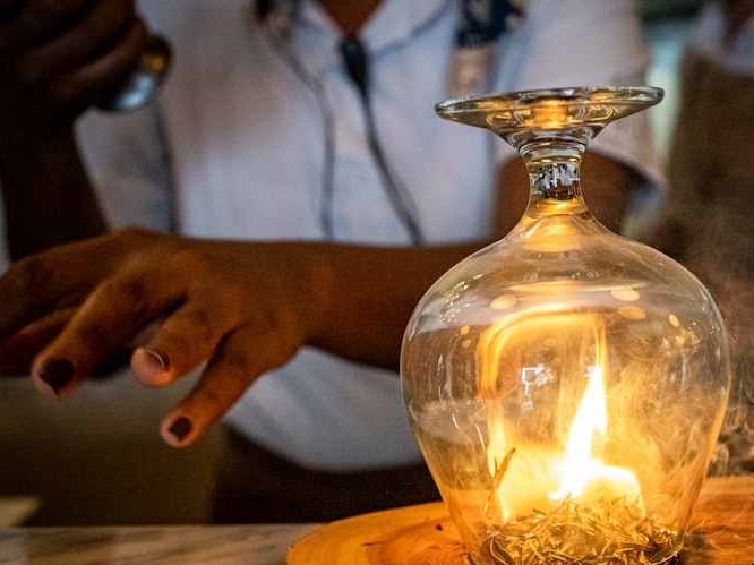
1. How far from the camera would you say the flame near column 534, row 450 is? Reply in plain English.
Seen from the camera, the flame near column 534, row 450 lies at a depth of 49.3 centimetres.
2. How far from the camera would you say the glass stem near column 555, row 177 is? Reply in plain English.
Seen from the camera, the glass stem near column 555, row 177 lies at a depth of 48.8 centimetres.
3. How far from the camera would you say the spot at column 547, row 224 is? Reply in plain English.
Seen from the camera, the spot at column 547, row 224 lies at a depth of 49.1 centimetres.
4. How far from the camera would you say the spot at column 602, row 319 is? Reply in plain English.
Seen from the camera, the spot at column 602, row 319 lies at a depth of 47.7 centimetres.
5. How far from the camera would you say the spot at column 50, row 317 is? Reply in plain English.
Seen from the camera, the spot at column 50, row 317 lies at a depth of 58.3 centimetres.
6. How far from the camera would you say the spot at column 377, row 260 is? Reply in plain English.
Seen from the camera, the spot at column 377, row 260 lies at a depth of 67.1 centimetres.
